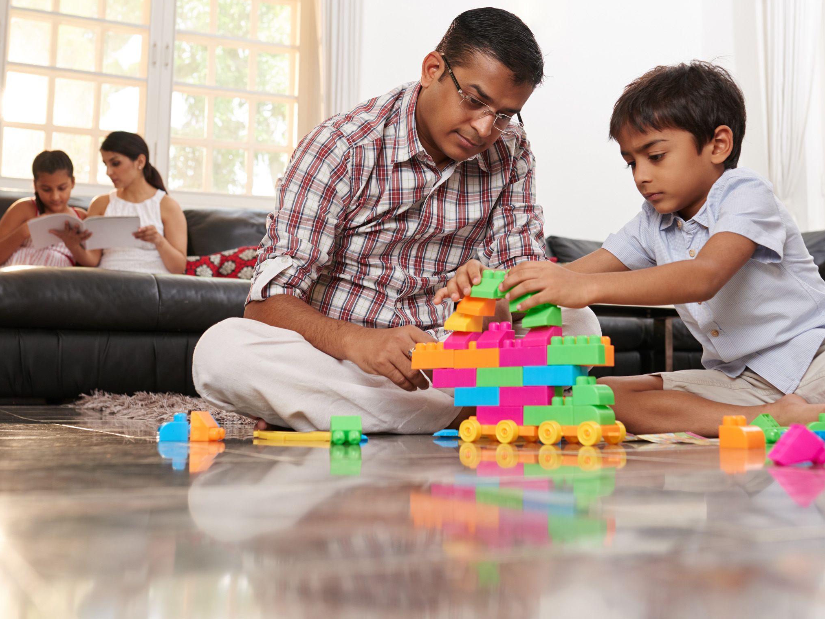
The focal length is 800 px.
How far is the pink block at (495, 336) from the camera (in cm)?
126.2
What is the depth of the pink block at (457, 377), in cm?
126.8
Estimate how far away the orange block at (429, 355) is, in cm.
123.6
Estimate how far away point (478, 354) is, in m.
1.246
